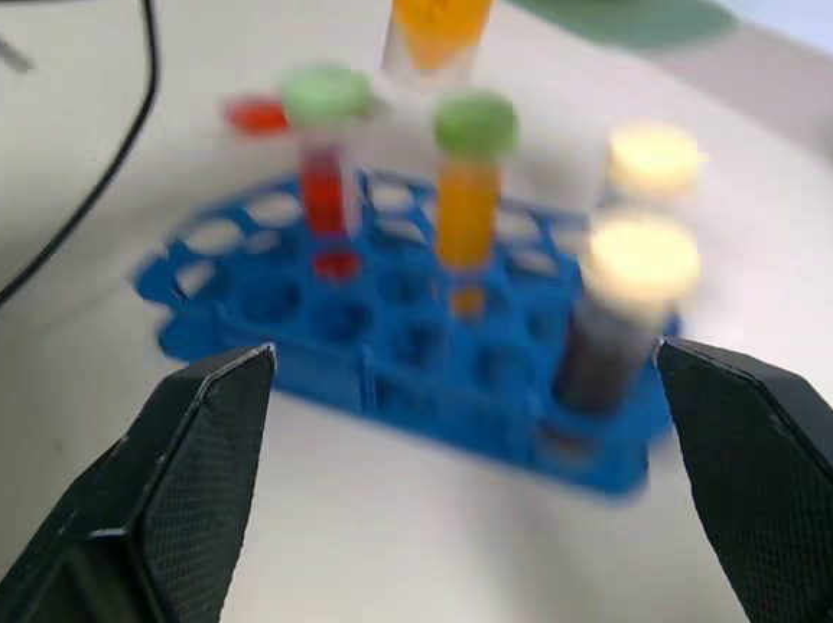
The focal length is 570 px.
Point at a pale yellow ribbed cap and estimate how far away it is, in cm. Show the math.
Location: (656, 160)
Edge pixels: (610, 156), (700, 162)
Span in pixels = √((700 − 610)² + (162 − 156)²) = 90 px
Actual span ≈ 3.4 cm
Depth = focal length × actual span / span in pixels = 570 × 3.4 / 90 = 21.5 cm
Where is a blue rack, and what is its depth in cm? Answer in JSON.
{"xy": [373, 348], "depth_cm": 23.8}
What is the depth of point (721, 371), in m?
0.081
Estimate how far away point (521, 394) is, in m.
0.228
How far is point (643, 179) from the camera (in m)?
0.211
